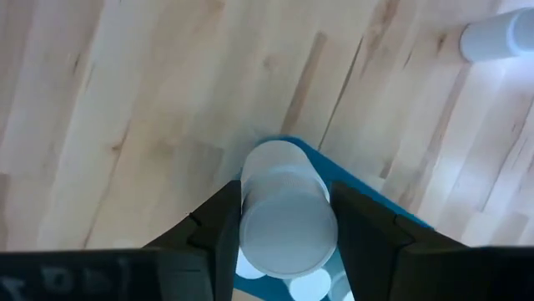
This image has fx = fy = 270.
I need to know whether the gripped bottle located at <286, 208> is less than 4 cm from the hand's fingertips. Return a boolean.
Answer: True
